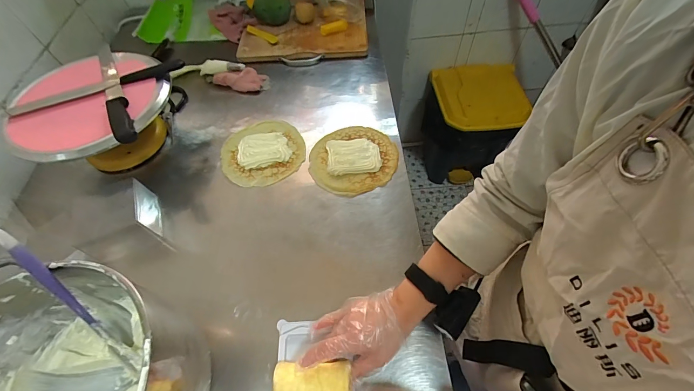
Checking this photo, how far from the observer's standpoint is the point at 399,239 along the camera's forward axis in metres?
0.533

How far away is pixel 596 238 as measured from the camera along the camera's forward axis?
0.753ft

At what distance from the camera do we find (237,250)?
0.530m

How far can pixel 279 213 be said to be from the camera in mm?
561

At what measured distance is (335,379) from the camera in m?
0.394

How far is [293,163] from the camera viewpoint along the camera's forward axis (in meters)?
0.638

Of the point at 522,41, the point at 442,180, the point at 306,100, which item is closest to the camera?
the point at 306,100

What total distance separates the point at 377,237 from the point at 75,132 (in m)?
0.538

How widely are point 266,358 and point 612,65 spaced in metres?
0.610

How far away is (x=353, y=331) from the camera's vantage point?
0.386 metres

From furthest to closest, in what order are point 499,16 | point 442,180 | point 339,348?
point 442,180 > point 499,16 > point 339,348

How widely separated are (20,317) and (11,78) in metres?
0.587

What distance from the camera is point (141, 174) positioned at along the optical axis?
2.074ft

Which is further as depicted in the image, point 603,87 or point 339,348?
point 339,348

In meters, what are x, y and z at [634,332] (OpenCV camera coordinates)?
(0.196, 0.094, 0.209)

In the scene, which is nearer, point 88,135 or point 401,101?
point 88,135

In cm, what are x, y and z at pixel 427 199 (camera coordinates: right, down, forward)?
(39.1, 2.0, 149.5)

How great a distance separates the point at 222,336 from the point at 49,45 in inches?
31.04

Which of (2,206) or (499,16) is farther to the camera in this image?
(499,16)

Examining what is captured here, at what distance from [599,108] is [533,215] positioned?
0.162 metres

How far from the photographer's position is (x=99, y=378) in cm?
41.8

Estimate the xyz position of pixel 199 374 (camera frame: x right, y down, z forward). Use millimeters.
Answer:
(-176, 214, 366)

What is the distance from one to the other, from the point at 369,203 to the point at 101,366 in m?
0.463
